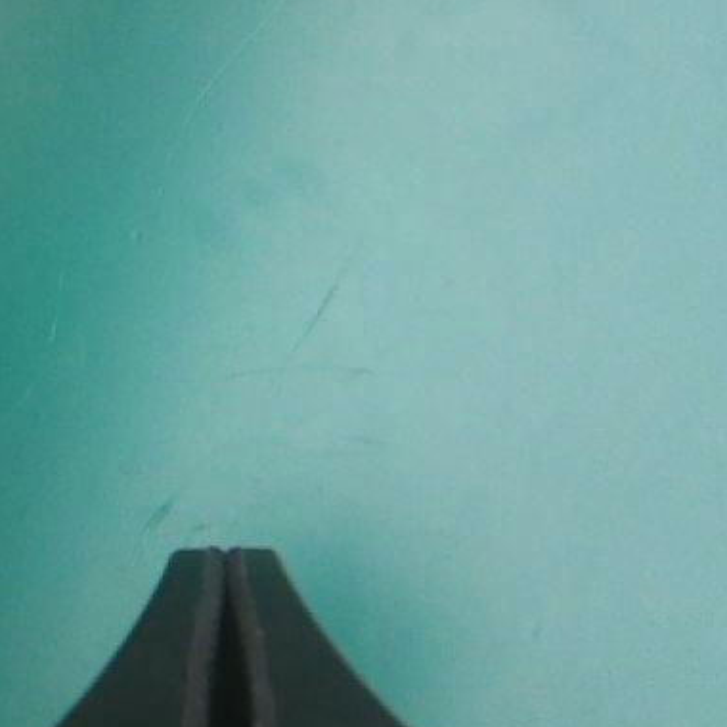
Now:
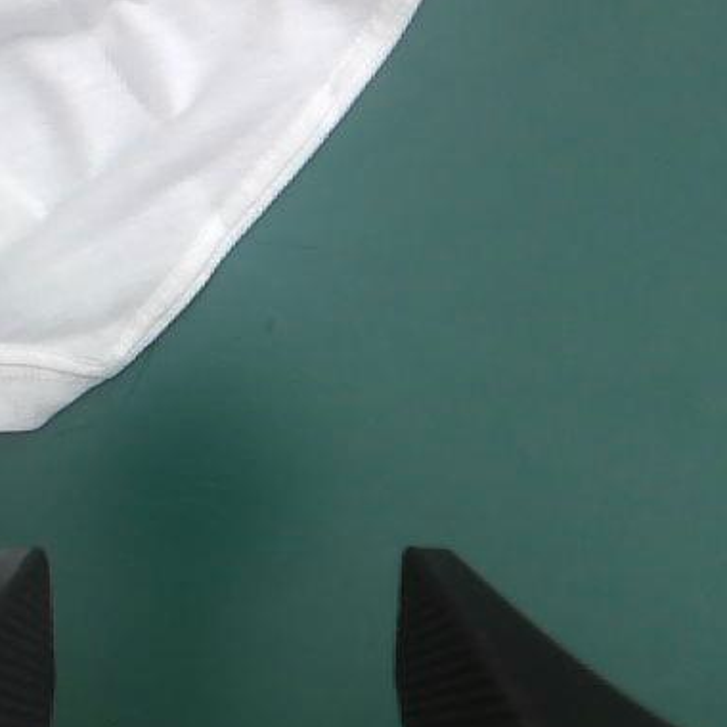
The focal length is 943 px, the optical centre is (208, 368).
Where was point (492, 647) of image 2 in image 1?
on the gripper
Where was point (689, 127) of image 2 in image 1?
out of view
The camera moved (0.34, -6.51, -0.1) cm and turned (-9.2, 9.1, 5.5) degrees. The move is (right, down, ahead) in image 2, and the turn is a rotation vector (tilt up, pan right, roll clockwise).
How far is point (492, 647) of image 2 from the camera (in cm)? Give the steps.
Same point in image 1: it moves with the camera, so can't triangulate
Depth by eye ≈ 9.2 cm
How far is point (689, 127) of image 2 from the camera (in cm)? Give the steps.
Same point in image 1: out of view, so can't triangulate
Depth by eye ≈ 30.2 cm
